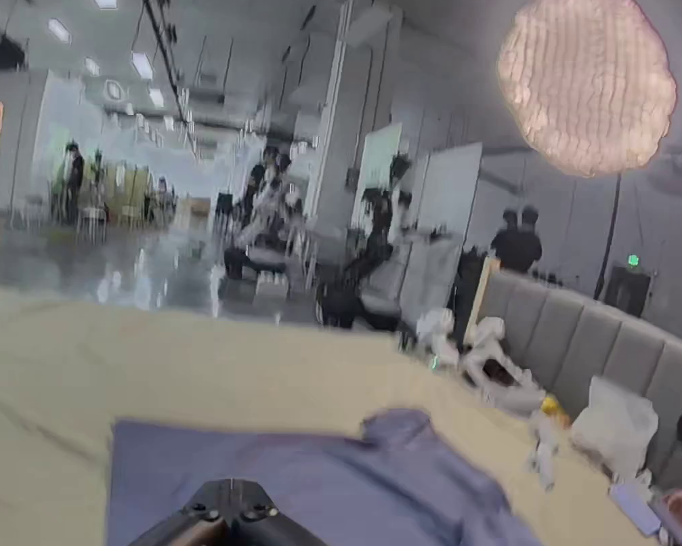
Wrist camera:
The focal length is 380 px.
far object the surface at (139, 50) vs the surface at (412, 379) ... The surface at (139, 50).
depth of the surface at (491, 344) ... 4.4 feet.
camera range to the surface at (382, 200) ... 10.4 feet.
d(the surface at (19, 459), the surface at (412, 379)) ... 3.2 feet.
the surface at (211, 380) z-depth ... 2.4 feet.
